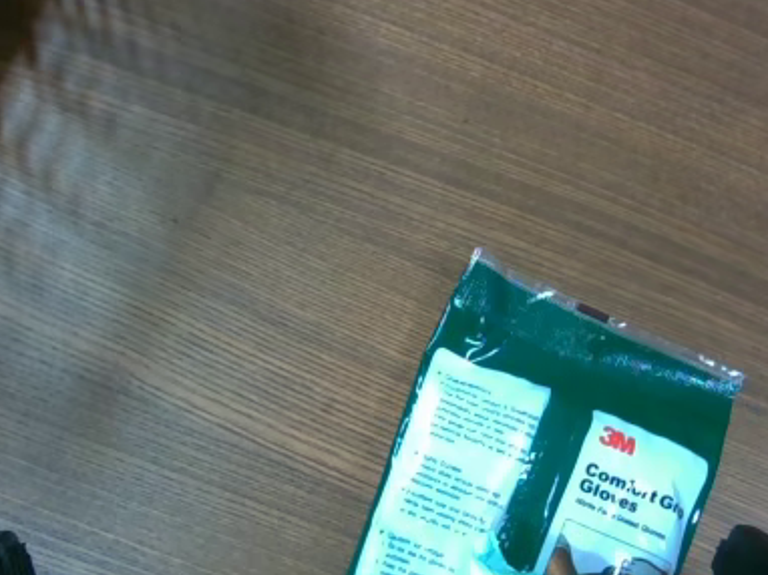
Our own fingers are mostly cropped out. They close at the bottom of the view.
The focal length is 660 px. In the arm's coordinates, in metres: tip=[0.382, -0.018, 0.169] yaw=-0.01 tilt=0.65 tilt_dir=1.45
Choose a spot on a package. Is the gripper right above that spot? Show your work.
Package: pixel (559, 445)
Going straight down, the gripper lands at: (334, 501)
Gap right in the picture ≈ 0.092 m
Gap up in the picture ≈ 0.024 m
Picture right, in the arm's axes = (cos(yaw), sin(yaw)) = (cos(-0.01), sin(-0.01)) = (1.000, -0.010)
Picture up, in the arm's axes = (-sin(yaw), cos(yaw)) = (0.010, 1.000)
Move = gap right × picture right + gap up × picture up = 0.092 × (1.000, -0.010) + 0.024 × (0.010, 1.000) = (0.092, 0.023) m
New position = tip + move = (0.382, -0.018) + (0.092, 0.023) = (0.474, 0.005) m
Distance to move = √(0.092² + 0.023²) = 0.095 m
Lined up (within 0.02 m)? 0.095 ≥ 0.02, so no
